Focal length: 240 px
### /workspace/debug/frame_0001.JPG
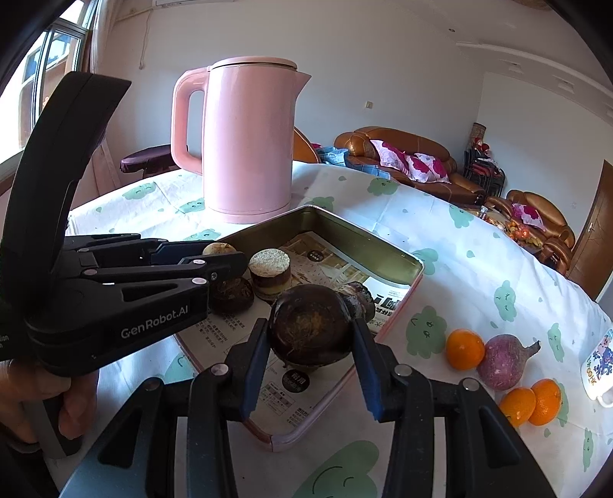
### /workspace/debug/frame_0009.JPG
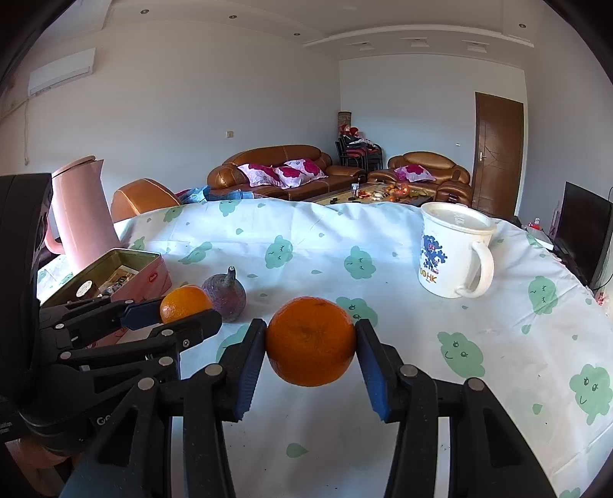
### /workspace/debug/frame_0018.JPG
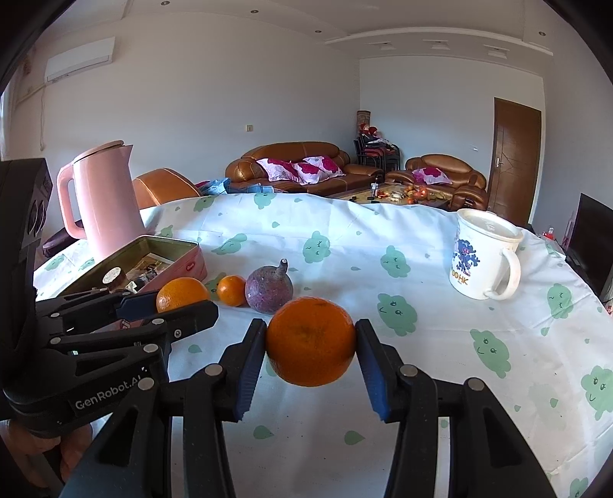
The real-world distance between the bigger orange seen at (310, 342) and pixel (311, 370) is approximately 1.3 centimeters.
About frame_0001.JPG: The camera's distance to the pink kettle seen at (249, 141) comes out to 26.7 centimeters.
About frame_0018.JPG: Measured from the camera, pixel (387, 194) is 193.4 centimeters away.
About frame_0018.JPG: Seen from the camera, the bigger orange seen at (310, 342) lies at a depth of 9.8 centimeters.
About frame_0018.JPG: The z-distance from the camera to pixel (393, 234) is 35.2 centimeters.
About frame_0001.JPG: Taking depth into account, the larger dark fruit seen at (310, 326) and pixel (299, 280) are 12.6 centimeters apart.
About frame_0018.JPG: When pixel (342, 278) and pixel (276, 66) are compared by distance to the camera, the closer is pixel (342, 278).
